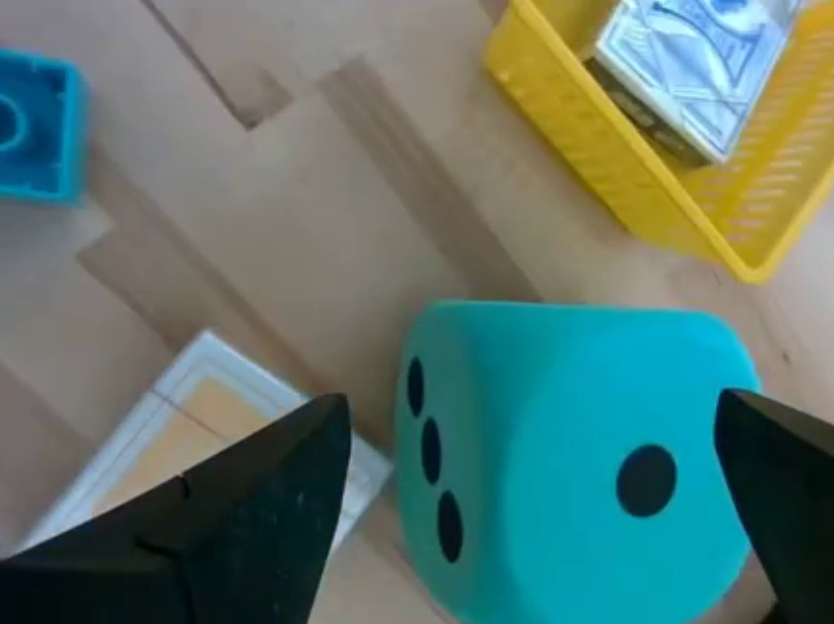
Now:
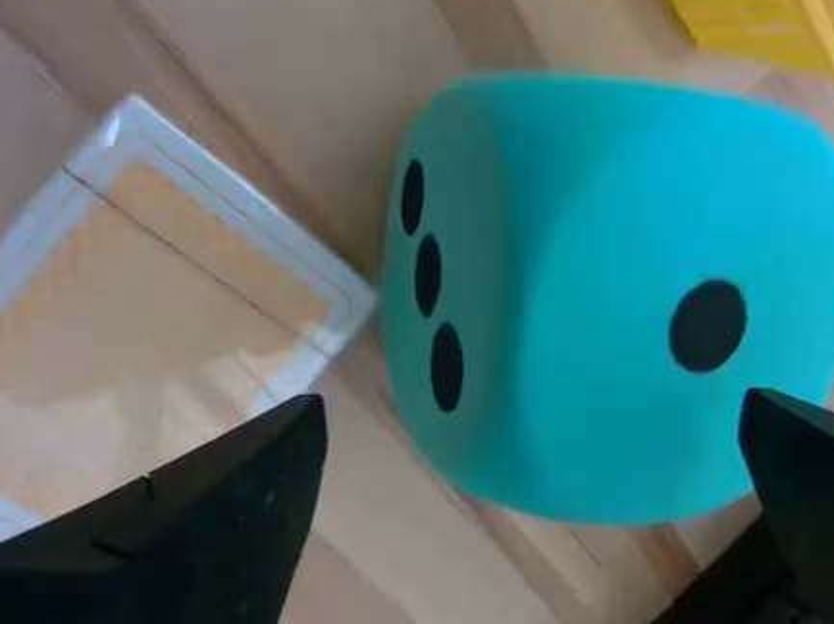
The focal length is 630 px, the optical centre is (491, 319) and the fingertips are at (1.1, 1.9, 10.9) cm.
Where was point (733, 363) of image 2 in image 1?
[671, 507]
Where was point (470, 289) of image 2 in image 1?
[465, 465]
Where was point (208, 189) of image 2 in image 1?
[260, 396]
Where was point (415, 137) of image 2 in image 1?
[414, 339]
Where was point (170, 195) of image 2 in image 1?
[232, 404]
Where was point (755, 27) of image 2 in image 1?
[671, 231]
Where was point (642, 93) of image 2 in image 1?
[578, 315]
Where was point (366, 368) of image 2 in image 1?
[385, 528]
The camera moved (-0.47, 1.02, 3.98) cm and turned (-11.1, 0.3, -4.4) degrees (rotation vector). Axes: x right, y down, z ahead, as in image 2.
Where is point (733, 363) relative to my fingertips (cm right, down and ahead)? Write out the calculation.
Match in image 1: (671, 507)
Lens distortion: small
Corrected for the turn = (671, 507) rotated by (11.1, -0.3, 4.4) degrees = (651, 392)
Parallax in x = 651 − 733 = -82 px
Pixels from centre = 651 − 491 = 160 px
Depth = (focal length × move right − pixels from centre × move ahead) ÷ parallax = (630 × (-0.47) − 160 × 3.98) ÷ (-82) = (-296.1 − 636.8) ÷ (-82) = -932.9 ÷ (-82) = 11.4 cm
Right of the camera = (x − centre x) × depth ÷ focal length = (733 − 491) × 11.4 ÷ 630 = 4.4 cm
Down from the camera = (y − centre y) × depth ÷ focal length = (363 − 319) × 11.4 ÷ 630 = 0.8 cm
From the fingertips = (right, down, depth) − fingertips = (4.4, 0.8, 11.4) − (1.1, 1.9, 10.9) = (3.3, -1.1, 0.5) cm
Between the fingers? maybe
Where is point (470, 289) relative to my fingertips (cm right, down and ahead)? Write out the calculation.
Match in image 1: (465, 465)
Lens distortion: small
Corrected for the turn = (465, 465) rotated by (11.1, -0.3, 4.4) degrees = (456, 338)
Parallax in y = 338 − 289 = 49 px
Pixels from centre = 338 − 319 = 19 px
Depth = (focal length × move down − pixels from centre × move ahead) ÷ parallax = (630 × 1.02 − 19 × 3.98) ÷ 49 = (642.6 − 75.62) ÷ 49 = 566.98 ÷ 49 = 11.6 cm
Right of the camera = (x − centre x) × depth ÷ focal length = (470 − 491) × 11.6 ÷ 630 = -0.4 cm
Down from the camera = (y − centre y) × depth ÷ focal length = (289 − 319) × 11.6 ÷ 630 = -0.6 cm
From the fingertips = (right, down, depth) − fingertips = (-0.4, -0.6, 11.6) − (1.1, 1.9, 10.9) = (-1.5, -2.5, 0.7) cm
Between the fingers? no
